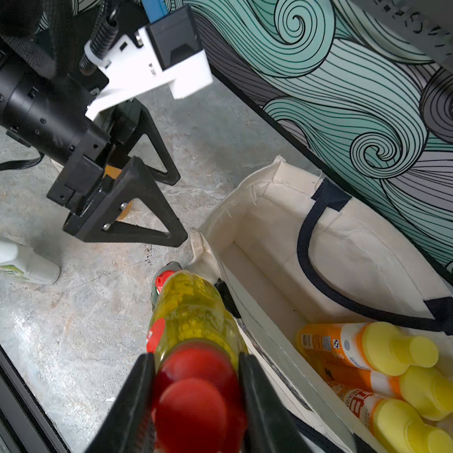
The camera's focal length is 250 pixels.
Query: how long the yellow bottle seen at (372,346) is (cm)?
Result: 20
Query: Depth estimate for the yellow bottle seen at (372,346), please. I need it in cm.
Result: 30
